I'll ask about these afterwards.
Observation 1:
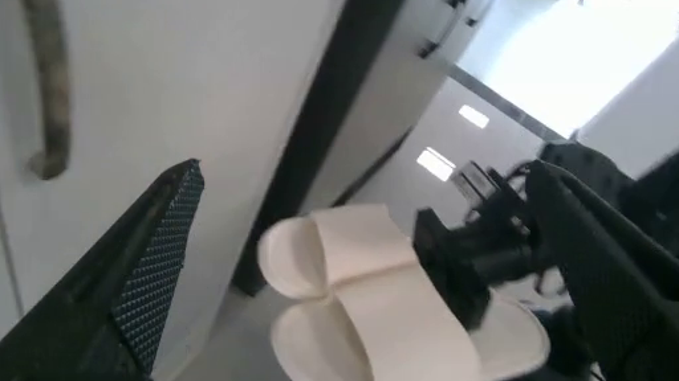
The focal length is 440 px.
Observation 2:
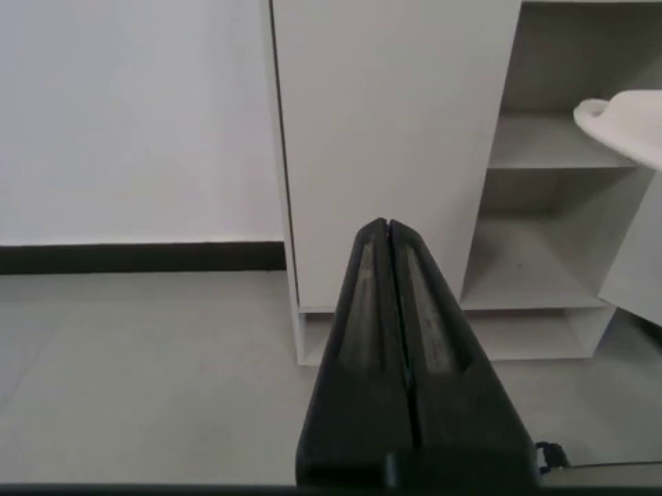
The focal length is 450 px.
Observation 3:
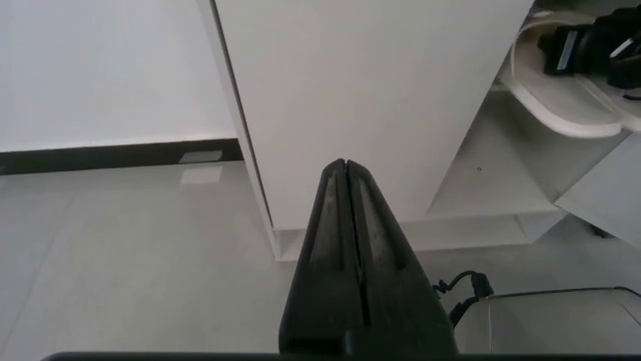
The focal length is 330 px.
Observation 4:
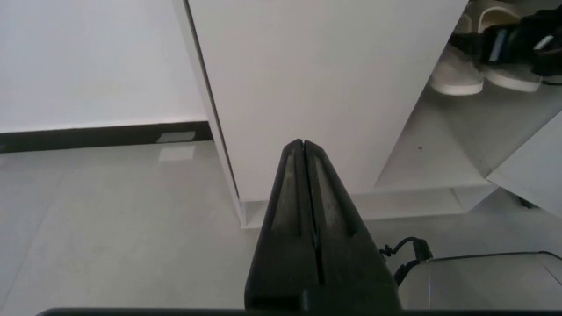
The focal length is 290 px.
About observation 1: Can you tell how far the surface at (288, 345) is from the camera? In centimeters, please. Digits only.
34.0
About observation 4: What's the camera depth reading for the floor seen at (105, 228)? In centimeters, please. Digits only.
56.2
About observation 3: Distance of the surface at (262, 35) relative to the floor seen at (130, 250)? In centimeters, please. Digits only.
49.0
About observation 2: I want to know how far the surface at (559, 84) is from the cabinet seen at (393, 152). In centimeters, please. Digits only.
36.7
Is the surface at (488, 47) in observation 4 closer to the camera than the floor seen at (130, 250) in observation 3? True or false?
true
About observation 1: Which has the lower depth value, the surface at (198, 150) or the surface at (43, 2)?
surface at (43, 2)
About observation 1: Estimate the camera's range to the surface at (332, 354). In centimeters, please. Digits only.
34.2
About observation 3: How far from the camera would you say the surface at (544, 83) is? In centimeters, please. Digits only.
35.4
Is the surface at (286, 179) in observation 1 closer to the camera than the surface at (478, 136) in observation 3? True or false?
false
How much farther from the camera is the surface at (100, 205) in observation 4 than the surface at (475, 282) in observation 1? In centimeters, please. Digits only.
22.3
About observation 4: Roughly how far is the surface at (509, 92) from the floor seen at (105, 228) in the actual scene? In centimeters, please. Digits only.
75.4
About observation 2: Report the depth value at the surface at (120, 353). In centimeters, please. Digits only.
70.6
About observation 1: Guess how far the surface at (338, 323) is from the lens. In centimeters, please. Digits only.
36.0
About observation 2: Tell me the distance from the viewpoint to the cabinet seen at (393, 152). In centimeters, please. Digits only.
47.5
